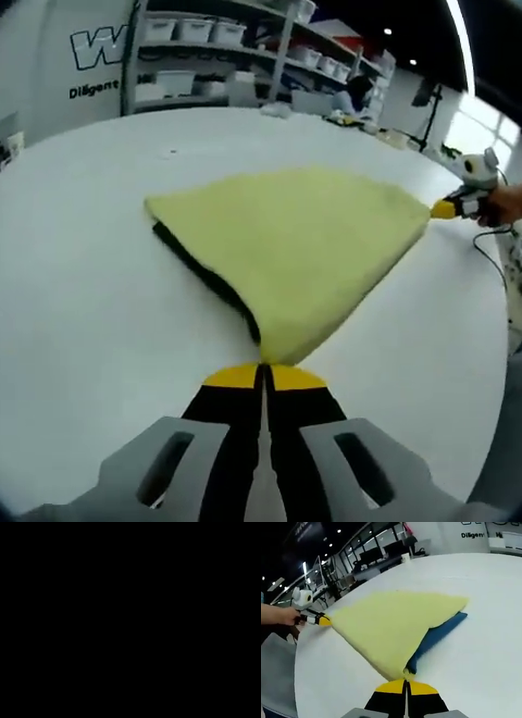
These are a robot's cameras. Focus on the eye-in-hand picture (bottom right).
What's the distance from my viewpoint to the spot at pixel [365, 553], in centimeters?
Close to 262.2 cm.

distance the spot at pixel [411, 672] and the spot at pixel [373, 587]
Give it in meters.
About 0.537 m.

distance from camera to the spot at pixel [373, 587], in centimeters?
The depth is 60.9 cm.

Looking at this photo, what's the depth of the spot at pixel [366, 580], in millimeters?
Somewhere near 2648 mm.

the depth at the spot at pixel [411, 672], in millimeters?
Estimated at 140 mm.

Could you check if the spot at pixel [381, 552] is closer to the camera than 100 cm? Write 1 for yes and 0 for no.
0

